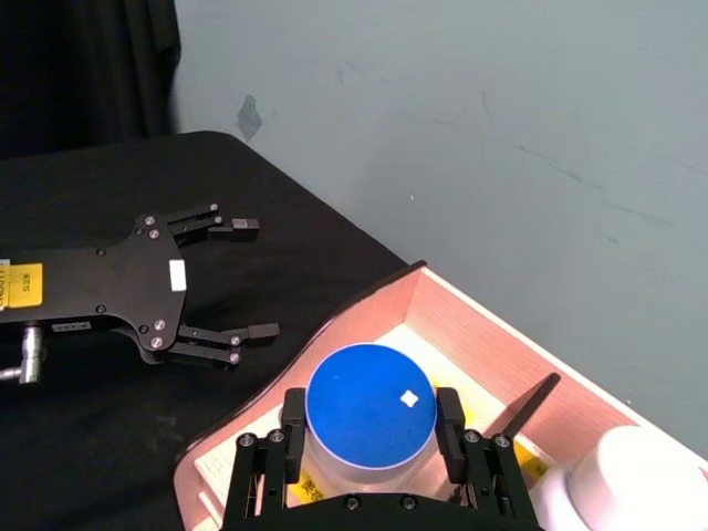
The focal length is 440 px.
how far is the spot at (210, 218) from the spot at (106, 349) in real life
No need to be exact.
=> 17 centimeters.
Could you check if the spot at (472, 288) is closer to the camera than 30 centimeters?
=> No.
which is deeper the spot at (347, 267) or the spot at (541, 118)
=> The spot at (347, 267).
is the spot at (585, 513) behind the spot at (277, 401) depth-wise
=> No.
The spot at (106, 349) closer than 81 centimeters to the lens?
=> Yes.
